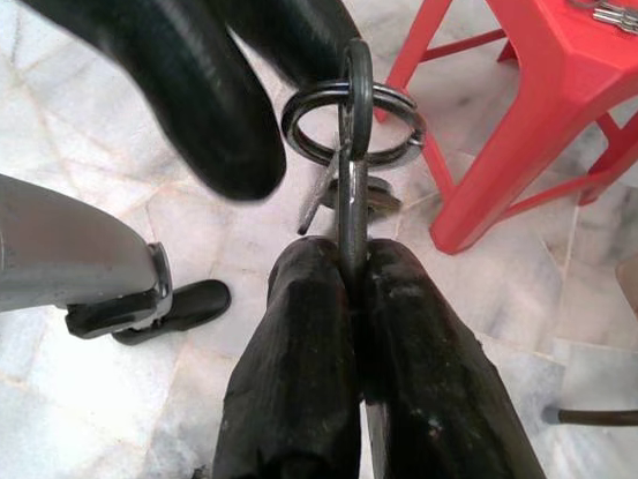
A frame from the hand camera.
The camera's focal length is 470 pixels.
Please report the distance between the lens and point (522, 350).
79.6cm
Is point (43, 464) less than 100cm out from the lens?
yes
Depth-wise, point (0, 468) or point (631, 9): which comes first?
point (631, 9)
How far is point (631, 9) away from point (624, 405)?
64.4cm
